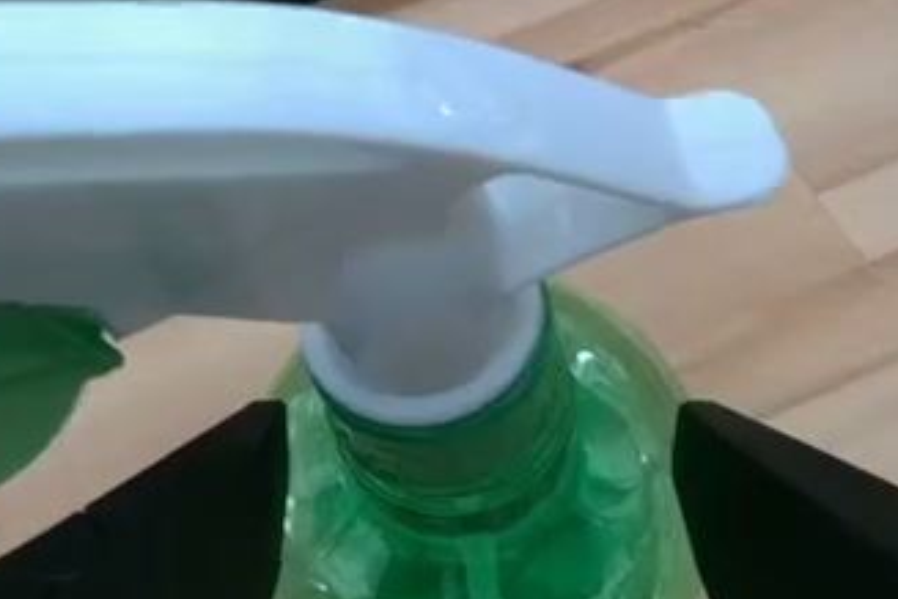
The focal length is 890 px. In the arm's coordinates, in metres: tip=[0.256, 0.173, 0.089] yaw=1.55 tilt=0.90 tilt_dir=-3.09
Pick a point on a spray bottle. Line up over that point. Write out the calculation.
Spray bottle: pixel (100, 166)
Where the gripper would land: (490, 448)
Error right in the image ≈ -0.028 m
Error up in the image ≈ 0.001 m
Image right, in the arm's axes = (cos(yaw), sin(yaw)) = (cos(1.55), sin(1.55)) = (0.021, 1.000)
Image up, in the arm's axes = (-sin(yaw), cos(yaw)) = (-1.000, 0.021)
Move = error right × image right + error up × image up = -0.028 × (0.021, 1.000) + 0.001 × (-1.000, 0.021) = (-0.002, -0.028) m
New position = tip + move = (0.256, 0.173) + (-0.002, -0.028) = (0.254, 0.145) m
Length of the move = √((-0.002)² + (-0.028)²) = 0.028 m
Lined up to begin with (within 0.02 m)? 0.028 ≥ 0.02, so no
